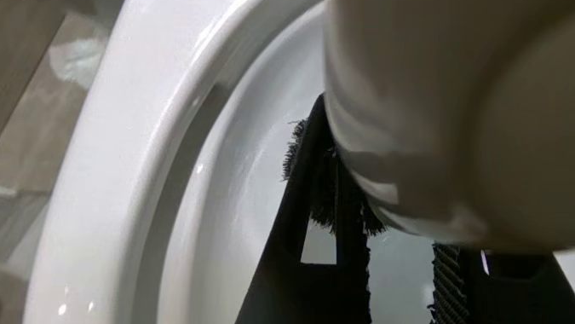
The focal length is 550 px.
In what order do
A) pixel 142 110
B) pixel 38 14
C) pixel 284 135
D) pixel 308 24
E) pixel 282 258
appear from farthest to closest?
pixel 38 14 → pixel 284 135 → pixel 308 24 → pixel 142 110 → pixel 282 258

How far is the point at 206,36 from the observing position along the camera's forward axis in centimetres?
26.2

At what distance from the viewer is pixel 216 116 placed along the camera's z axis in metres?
0.311

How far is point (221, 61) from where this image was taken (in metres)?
0.277

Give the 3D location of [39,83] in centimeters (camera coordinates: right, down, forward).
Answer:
(-32.0, -10.4, 73.8)

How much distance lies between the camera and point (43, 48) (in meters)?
0.725

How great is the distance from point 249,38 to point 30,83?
1.813ft

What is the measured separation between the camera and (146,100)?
0.267 m

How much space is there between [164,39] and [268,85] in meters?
0.087

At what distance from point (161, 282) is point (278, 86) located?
13.4 centimetres

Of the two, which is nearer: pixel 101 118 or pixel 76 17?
pixel 101 118

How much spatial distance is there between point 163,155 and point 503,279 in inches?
8.22

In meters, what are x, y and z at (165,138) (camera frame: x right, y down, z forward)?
(-0.057, -0.012, 0.269)

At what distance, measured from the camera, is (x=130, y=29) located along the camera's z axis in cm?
26.8

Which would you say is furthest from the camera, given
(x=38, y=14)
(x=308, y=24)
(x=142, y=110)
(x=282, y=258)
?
(x=38, y=14)

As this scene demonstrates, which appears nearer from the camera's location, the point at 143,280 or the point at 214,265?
the point at 143,280

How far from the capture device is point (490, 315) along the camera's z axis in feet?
0.262

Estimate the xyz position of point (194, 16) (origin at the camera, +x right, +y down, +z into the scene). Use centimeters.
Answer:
(-4.4, -6.9, 26.3)

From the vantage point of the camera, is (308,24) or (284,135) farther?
(284,135)

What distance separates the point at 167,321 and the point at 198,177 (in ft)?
0.273

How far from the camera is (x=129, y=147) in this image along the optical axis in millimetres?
268

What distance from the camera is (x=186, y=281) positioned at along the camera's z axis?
1.107 feet

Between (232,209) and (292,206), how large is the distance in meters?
0.270
